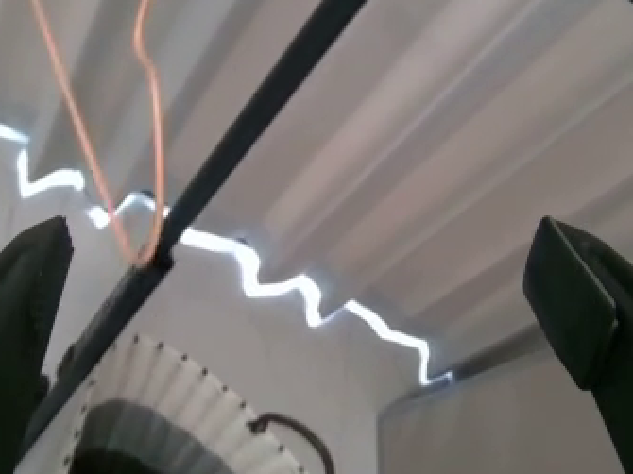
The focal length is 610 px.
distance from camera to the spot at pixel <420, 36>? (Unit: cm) 108cm
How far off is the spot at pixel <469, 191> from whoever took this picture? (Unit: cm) 129cm
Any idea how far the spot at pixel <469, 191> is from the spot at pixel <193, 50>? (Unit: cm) 62cm
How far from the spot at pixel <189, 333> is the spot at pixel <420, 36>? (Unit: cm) 78cm
